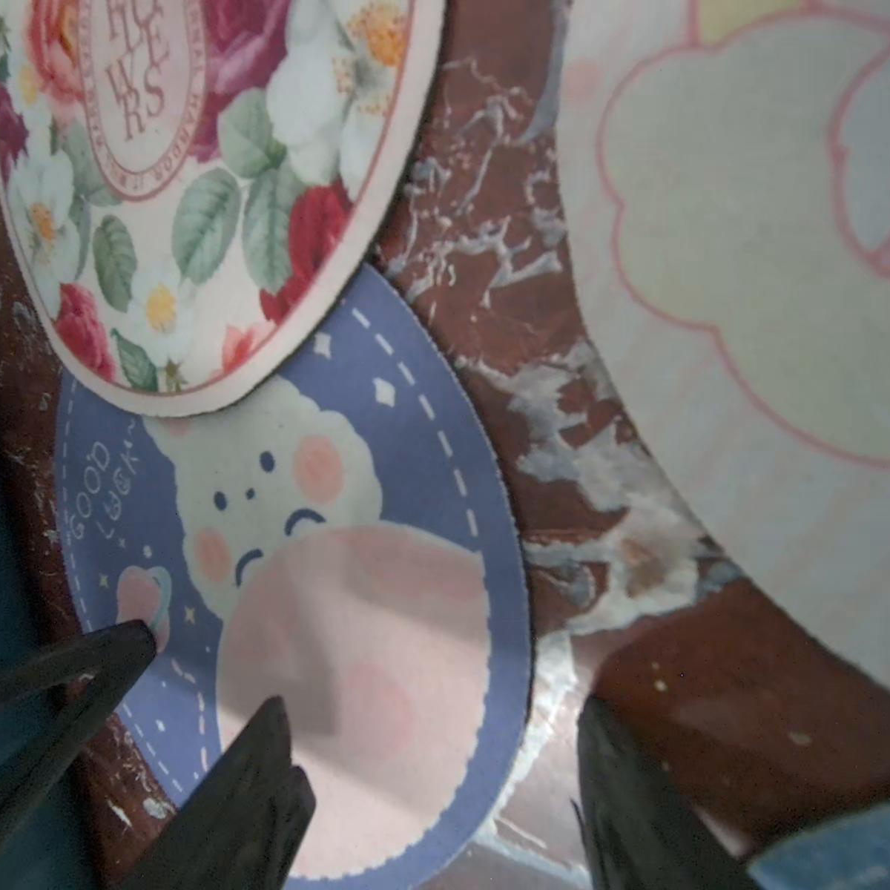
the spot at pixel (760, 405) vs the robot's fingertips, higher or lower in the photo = Higher
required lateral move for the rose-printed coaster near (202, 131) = Left
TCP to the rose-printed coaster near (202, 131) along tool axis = 3 inches
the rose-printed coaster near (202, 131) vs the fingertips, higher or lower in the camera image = Higher
